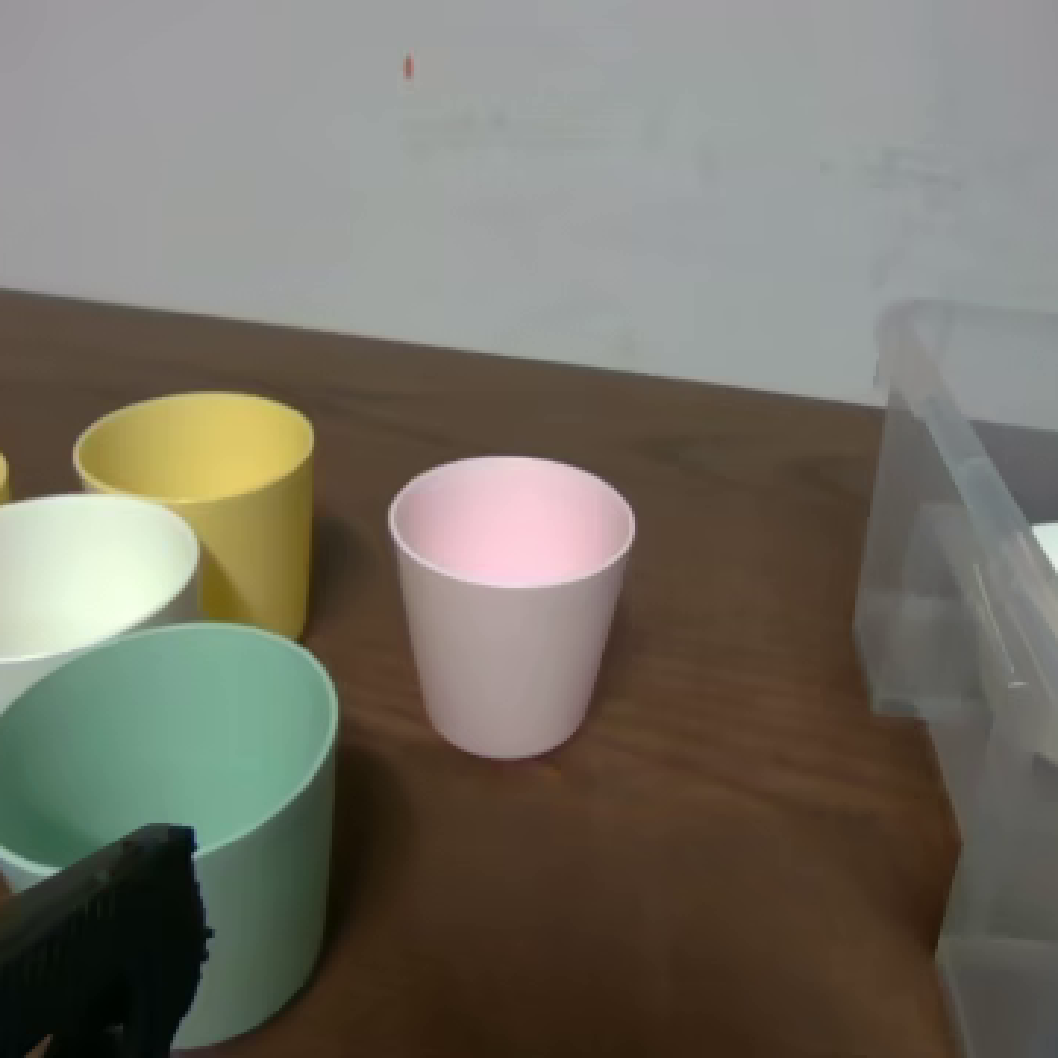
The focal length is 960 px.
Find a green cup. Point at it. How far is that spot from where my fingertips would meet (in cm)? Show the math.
Where the fingertips would meet: at (629, 869), depth ≈ 9.5 cm
Green cup: at (171, 730), depth ≈ 25.4 cm
Forward = object depth − fingertip depth = 25.4 − 9.5 = 15.9 cm
Right of the fingertips ≈ -12.4 cm
Down from the fingertips ≈ 1.9 cm
Total distance = √(forward² + right² + down²) = √(15.9² + (-12.4)² + 1.9²) = 20.3 cm
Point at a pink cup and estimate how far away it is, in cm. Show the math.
Pixel: (509, 527)
Edge pixels: (499, 457), (553, 749)
Apparent span = √((553 − 499)² + (749 − 457)²) = 297 px
Physical span ≈ 10.3 cm
Distance = focal length × physical span / apparent span = 960 × 10.3 / 297 = 33.3 cm
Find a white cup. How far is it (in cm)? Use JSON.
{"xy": [60, 571], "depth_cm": 29.1}
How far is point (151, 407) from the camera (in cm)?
34.4
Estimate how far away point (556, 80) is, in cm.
53.7
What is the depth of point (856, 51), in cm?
50.9
